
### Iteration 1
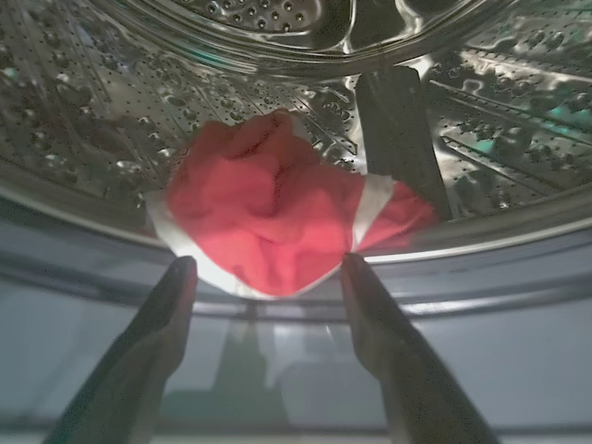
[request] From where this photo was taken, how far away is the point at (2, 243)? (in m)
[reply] around 0.157 m
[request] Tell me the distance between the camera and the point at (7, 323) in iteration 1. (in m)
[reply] around 0.144 m
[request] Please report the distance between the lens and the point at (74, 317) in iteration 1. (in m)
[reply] around 0.159 m

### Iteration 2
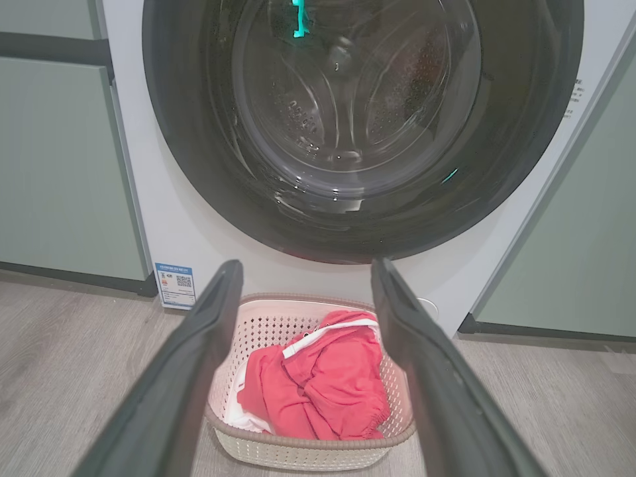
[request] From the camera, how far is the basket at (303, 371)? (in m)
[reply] around 0.515 m
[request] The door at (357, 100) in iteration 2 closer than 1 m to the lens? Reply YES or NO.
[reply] YES

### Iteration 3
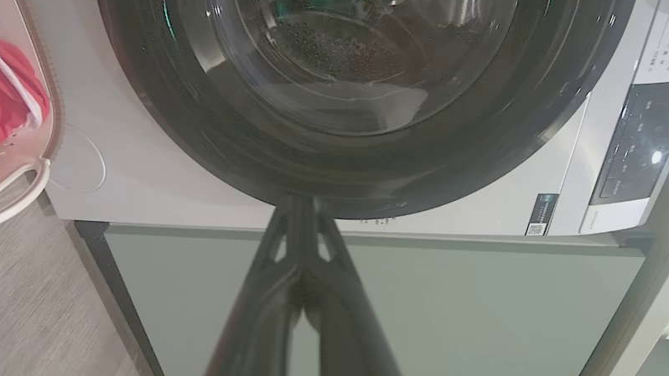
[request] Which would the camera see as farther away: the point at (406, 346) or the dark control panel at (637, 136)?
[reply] the point at (406, 346)
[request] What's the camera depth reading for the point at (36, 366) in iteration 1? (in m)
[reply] around 0.142 m

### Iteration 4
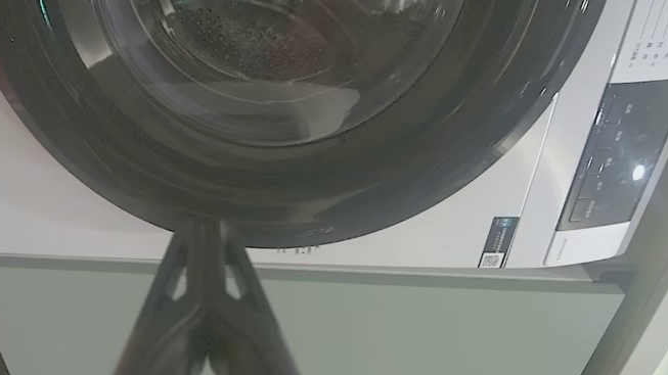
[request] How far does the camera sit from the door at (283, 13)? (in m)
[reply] around 0.460 m
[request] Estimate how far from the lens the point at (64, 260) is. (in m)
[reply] around 0.578 m
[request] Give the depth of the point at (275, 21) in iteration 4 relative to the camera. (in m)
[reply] around 0.463 m
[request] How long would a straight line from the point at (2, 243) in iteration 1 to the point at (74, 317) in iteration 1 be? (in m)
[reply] around 0.047 m
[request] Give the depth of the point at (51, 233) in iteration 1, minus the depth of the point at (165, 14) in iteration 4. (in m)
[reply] -0.283 m
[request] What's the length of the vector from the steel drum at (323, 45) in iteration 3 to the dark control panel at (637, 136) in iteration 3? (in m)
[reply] around 0.377 m
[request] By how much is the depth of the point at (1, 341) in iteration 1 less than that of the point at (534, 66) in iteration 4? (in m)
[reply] 0.292 m
